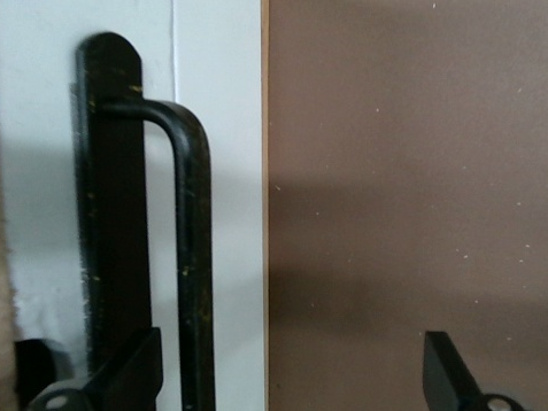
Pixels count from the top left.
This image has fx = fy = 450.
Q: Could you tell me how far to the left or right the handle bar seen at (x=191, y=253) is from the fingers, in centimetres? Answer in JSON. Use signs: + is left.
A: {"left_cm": 3.1}
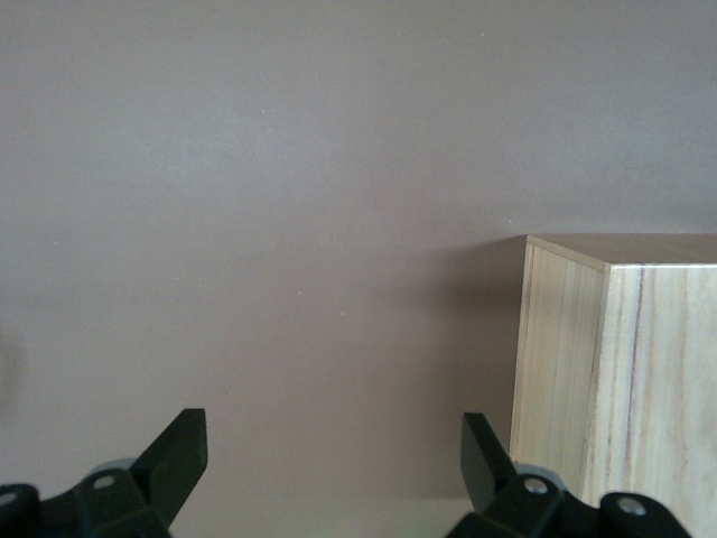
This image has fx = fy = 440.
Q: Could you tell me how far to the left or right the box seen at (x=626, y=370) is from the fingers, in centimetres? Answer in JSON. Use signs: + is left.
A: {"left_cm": -25.8}
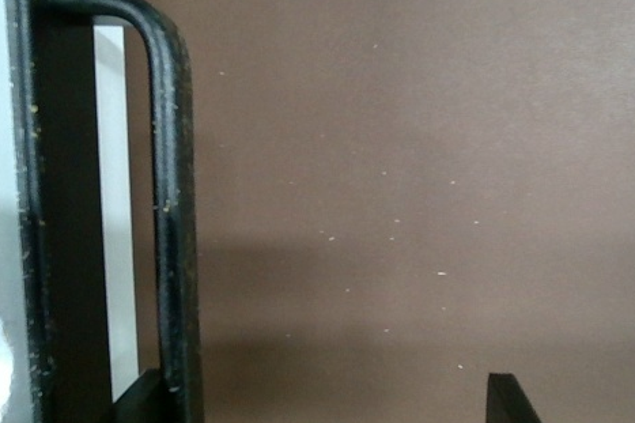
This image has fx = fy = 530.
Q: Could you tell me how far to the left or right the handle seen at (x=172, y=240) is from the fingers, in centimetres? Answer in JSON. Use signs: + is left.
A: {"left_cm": 3.8}
